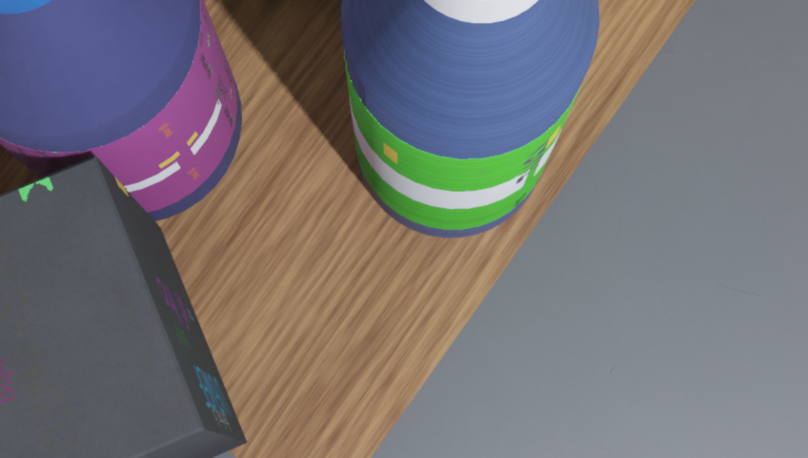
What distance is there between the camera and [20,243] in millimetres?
339

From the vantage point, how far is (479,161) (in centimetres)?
33.7

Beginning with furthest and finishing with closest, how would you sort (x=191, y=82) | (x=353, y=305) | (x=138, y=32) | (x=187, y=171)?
(x=353, y=305)
(x=187, y=171)
(x=191, y=82)
(x=138, y=32)

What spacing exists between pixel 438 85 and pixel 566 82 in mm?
29

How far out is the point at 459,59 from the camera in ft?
0.966

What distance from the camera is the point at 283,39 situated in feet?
1.473

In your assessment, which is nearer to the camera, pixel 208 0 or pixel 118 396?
pixel 118 396

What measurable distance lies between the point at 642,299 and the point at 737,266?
0.097ft

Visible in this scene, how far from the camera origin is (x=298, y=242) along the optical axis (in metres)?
0.438

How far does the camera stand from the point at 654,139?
446mm

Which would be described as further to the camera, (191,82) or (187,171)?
(187,171)

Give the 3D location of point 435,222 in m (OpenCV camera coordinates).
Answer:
(0.009, -0.002, 0.416)

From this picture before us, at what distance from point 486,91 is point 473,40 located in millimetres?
16

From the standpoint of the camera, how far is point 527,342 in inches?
17.13

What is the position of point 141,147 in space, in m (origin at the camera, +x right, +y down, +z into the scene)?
(-0.063, -0.020, 0.360)

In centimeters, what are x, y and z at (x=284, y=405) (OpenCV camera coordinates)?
(-3.4, 5.1, 43.0)

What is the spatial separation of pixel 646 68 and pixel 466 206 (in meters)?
0.091

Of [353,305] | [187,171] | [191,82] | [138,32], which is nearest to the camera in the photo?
[138,32]

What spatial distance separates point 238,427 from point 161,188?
0.071m

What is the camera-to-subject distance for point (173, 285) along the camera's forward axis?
0.403 meters

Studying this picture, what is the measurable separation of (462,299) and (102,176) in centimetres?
13.1

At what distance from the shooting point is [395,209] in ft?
1.381

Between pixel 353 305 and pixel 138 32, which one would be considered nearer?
pixel 138 32
